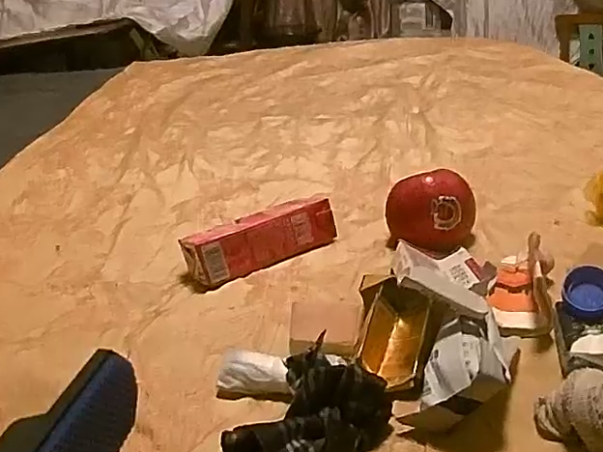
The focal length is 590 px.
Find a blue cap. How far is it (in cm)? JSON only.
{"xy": [588, 294], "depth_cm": 39.9}
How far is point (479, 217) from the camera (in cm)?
57.3
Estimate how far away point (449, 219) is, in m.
0.488
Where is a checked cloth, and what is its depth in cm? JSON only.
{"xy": [305, 417], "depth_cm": 29.3}
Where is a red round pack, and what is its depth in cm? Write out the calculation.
Location: (431, 211)
Endpoints: (385, 213), (475, 213)
Apparent size = 475 − 385 = 90 px
Real size ≈ 7.7 cm
Distance = focal length × real size / apparent size = 590 × 7.7 / 90 = 50.5 cm
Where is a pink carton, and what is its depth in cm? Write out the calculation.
Location: (258, 237)
Endpoints: (186, 267), (333, 216)
Apparent size = √((333 − 186)² + (267 − 216)²) = 156 px
Real size ≈ 13.5 cm
Distance = focal length × real size / apparent size = 590 × 13.5 / 156 = 51.1 cm
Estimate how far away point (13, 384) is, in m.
0.339
